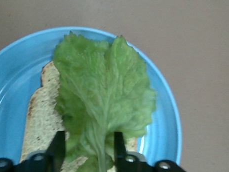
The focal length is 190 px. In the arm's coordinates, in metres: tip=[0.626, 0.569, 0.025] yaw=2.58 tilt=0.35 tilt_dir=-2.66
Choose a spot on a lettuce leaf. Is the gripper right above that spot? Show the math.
Lettuce leaf: pixel (102, 97)
Going straight down, the gripper lands at: (90, 143)
Gap right in the picture ≈ 0.005 m
Gap up in the picture ≈ 0.036 m
Picture right, in the arm's axes = (cos(yaw), sin(yaw)) = (cos(2.58), sin(2.58)) = (-0.846, 0.533)
Picture up, in the arm's axes = (-sin(yaw), cos(yaw)) = (-0.533, -0.846)
Move = gap right · picture right + gap up · picture up = 0.005 · (-0.846, 0.533) + 0.036 · (-0.533, -0.846) = (-0.023, -0.028) m
Target = tip + move = (0.626, 0.569) + (-0.023, -0.028) = (0.603, 0.541) m
Length of the move = √((-0.023)² + (-0.028)²) = 0.036 m
Lined up (within 0.02 m)? 0.036 ≥ 0.02, so no
